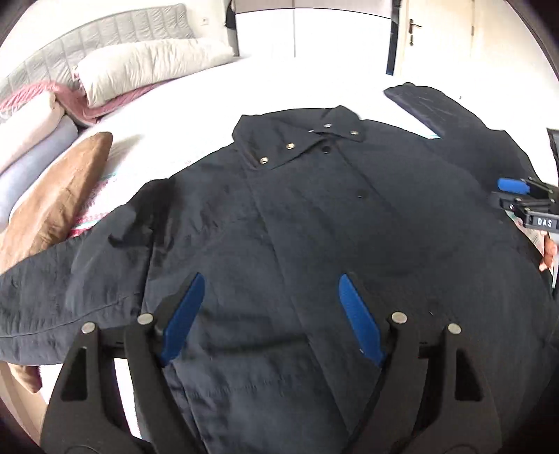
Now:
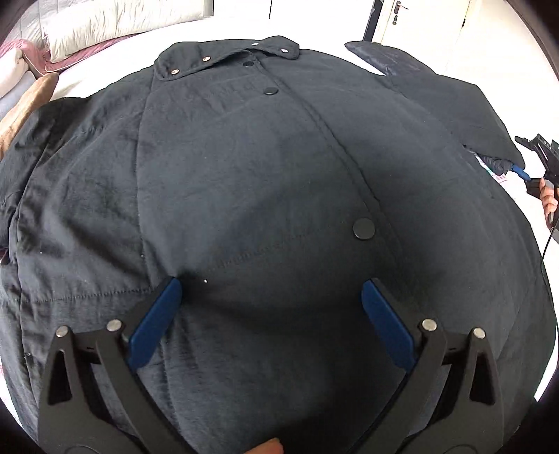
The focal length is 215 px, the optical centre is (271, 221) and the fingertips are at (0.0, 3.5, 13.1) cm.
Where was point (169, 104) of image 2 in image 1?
[283, 207]
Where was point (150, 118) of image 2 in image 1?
[272, 221]
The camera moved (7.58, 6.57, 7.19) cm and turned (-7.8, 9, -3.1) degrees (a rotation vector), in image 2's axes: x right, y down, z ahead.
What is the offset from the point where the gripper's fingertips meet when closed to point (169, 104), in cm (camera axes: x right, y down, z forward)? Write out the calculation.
In image 1: (283, 207)
Lens distortion: too large to triangulate
Estimated depth ≈ 17.0 cm
Right of the camera ≈ -9.9 cm
Down from the camera ≈ -11.5 cm
Offset = (right, down, depth) - fingertips = (-9.9, -11.5, 17.0) - (0.0, 3.5, 13.1) = (-9.9, -15.0, 3.9) cm
Between the fingers? no
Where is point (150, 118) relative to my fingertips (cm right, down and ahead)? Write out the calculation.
In image 1: (272, 221)
Lens distortion: too large to triangulate
Estimated depth ≈ 16.0 cm
Right of the camera ≈ -11.3 cm
Down from the camera ≈ -9.7 cm
Offset = (right, down, depth) - fingertips = (-11.3, -9.7, 16.0) - (0.0, 3.5, 13.1) = (-11.3, -13.2, 2.9) cm
Between the fingers? no
